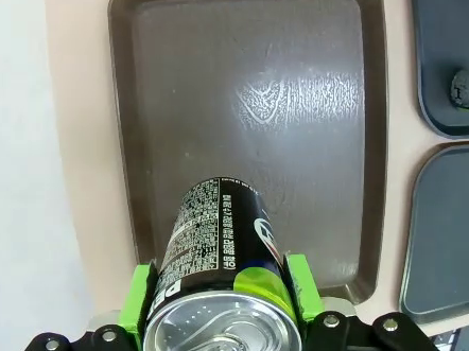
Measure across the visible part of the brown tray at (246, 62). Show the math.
Real span ≈ 28.7 cm
Edge pixels: (119, 131), (386, 131)
Span in pixels = 386 - 119 = 267 px
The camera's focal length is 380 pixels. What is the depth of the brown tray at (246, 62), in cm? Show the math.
Distance = focal length * real span / span in pixels = 380 * 28.7 / 267 = 40.8 cm
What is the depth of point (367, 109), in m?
0.402
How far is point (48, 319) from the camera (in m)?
0.480
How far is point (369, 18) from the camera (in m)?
0.369
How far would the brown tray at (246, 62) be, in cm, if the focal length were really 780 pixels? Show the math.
Distance = focal length * real span / span in pixels = 780 * 28.7 / 267 = 83.8 cm
